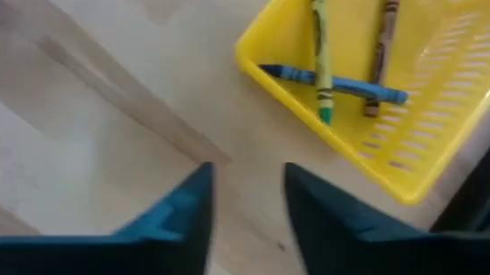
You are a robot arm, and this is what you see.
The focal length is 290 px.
The lateral shift required before the jaws line up with the yellow bin seen at x=443, y=51 is 13 centimetres right.
The up/down move of the end effector in its own frame that lines it up with the yellow bin seen at x=443, y=51 is 4 centimetres up.
